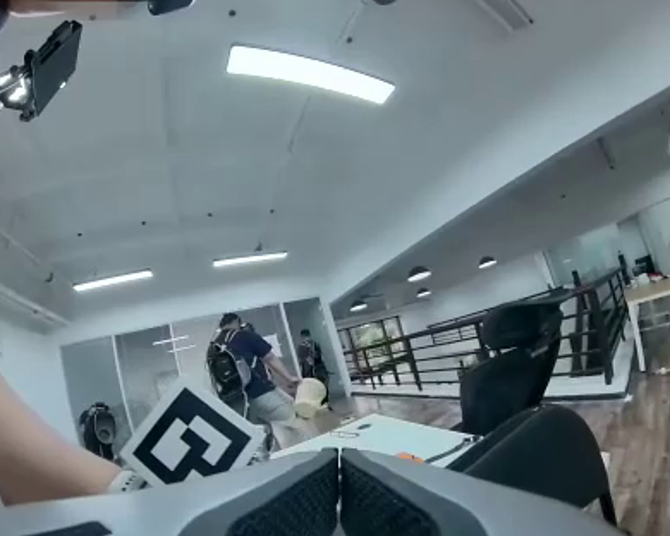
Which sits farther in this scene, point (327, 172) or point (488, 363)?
point (327, 172)

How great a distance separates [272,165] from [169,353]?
3553 millimetres

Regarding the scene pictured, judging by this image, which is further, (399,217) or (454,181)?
(399,217)

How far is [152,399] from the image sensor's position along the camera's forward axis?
3.503 metres

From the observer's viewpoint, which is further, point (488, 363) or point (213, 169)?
point (213, 169)

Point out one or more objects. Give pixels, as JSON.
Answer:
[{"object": "person", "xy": [241, 356]}]

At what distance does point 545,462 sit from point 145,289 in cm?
549.4

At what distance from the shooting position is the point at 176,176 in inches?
122.47

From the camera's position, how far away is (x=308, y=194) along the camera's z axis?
4414mm

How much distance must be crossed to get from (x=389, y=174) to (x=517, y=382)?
3645 millimetres

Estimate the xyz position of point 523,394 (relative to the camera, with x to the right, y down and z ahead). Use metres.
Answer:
(0.624, 0.389, 0.667)

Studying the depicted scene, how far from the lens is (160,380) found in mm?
3700

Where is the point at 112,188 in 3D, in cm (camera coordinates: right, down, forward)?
(-281.9, -114.7, 276.6)

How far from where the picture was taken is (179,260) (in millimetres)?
4708

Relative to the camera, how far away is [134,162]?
103.30 inches

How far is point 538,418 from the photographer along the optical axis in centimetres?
22.9

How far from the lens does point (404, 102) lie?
2852mm

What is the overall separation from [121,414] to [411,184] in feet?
19.055
